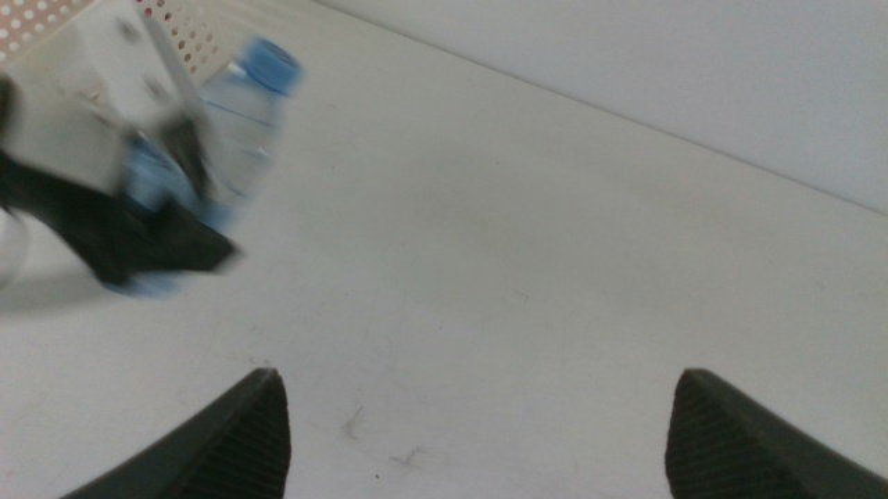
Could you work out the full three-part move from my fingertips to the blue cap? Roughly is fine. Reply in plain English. Move the gripper 93 mm to the left, 46 mm up and 225 mm forward.
